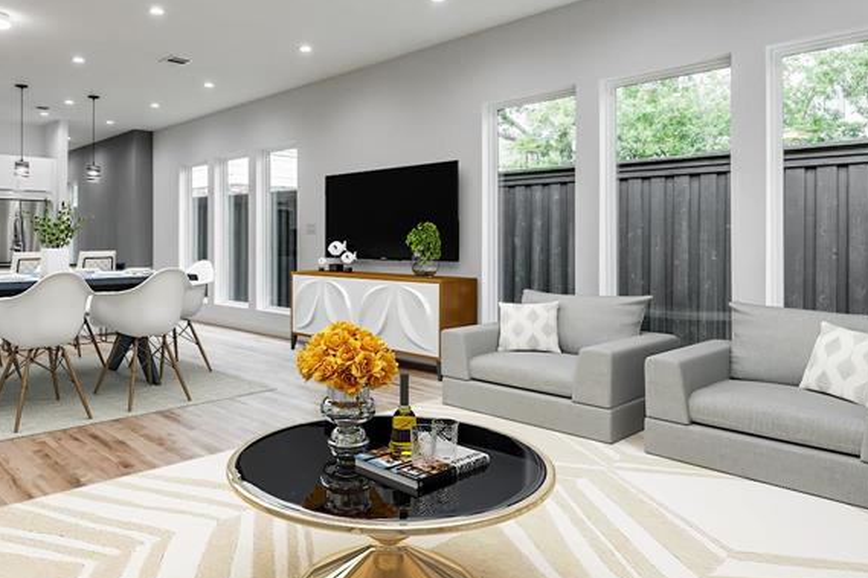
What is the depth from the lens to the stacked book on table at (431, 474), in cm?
201.2
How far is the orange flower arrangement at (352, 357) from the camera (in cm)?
210.7
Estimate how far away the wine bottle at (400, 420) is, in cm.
220.5
